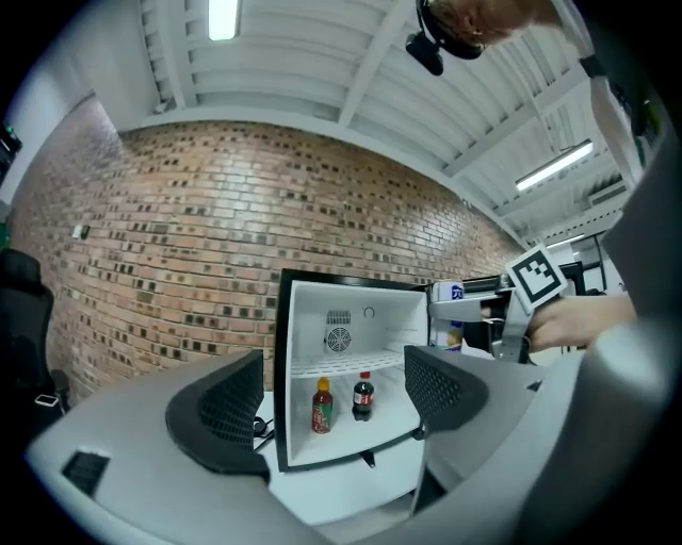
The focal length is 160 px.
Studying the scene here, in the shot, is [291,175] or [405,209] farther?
[405,209]

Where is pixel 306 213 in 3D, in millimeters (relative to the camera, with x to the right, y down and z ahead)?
(-179, -319, 885)

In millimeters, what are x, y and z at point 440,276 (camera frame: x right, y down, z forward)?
(835, 62, 1164)

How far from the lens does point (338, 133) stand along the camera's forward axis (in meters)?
1.148

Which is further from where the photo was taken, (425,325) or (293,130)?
(293,130)

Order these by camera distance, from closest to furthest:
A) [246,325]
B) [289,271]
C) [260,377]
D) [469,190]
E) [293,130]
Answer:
[260,377], [289,271], [246,325], [293,130], [469,190]

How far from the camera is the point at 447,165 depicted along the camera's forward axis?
1.688 metres

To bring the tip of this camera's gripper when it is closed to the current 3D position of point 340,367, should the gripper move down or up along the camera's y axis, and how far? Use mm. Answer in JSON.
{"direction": "down", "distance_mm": 196}

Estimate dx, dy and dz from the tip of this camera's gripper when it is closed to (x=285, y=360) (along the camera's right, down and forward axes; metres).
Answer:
(-0.106, 0.118, 0.156)

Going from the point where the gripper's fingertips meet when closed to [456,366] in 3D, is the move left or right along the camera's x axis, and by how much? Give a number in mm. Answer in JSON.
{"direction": "right", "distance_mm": 41}

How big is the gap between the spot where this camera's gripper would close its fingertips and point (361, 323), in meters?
0.483

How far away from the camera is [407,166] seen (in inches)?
54.50

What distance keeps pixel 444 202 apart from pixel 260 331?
199.6 centimetres

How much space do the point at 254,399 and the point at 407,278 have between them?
1097 mm

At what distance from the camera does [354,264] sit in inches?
35.95

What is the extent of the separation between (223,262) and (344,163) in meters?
1.061

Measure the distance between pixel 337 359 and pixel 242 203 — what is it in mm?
882

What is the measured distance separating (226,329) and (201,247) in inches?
16.65

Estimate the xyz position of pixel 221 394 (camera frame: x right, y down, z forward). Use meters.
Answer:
(-0.043, 0.047, 0.042)

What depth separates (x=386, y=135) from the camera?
1426mm

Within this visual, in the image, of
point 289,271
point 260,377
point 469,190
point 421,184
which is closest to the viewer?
point 260,377

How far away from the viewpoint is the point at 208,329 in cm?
59.7

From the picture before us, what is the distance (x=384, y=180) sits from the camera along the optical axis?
3.893 ft

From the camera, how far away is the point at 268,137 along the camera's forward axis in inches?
36.16

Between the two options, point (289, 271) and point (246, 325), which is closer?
point (289, 271)

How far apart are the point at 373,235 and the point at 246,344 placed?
3.078 feet

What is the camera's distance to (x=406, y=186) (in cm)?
127.6
